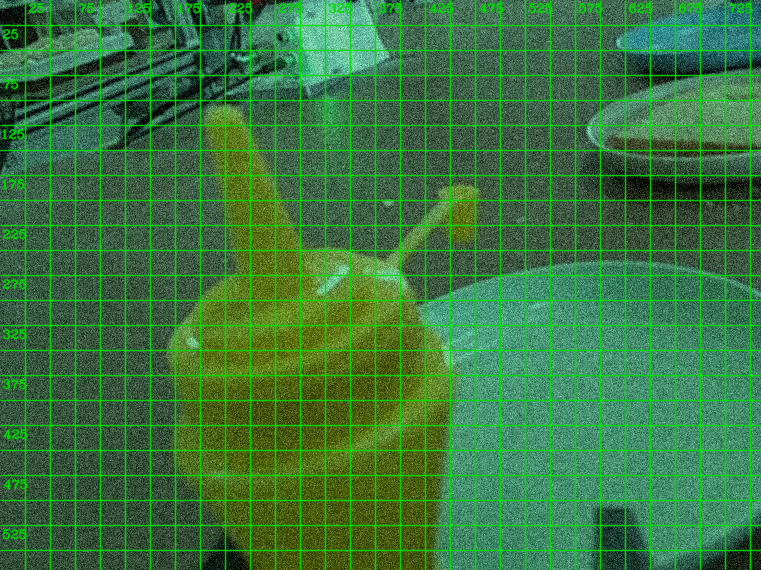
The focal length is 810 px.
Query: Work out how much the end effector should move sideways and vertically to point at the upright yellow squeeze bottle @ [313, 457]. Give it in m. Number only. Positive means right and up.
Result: -0.014, +0.039
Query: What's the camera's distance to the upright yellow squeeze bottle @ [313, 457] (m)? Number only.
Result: 0.107
